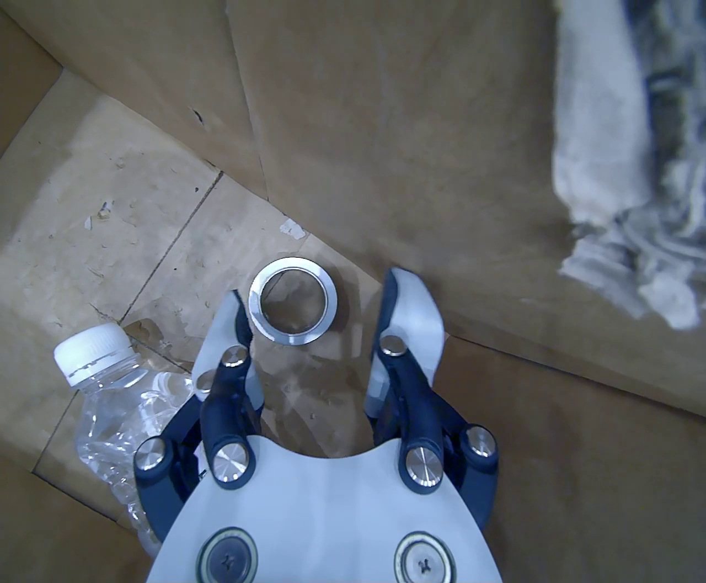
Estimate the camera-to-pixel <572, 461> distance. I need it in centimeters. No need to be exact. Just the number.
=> 9
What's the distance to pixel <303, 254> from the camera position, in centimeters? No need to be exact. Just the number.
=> 17
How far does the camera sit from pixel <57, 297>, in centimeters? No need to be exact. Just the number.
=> 15
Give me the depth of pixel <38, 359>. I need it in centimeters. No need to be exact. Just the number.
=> 15
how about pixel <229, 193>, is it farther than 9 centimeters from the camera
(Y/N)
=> Y
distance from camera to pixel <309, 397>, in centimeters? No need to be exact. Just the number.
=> 17
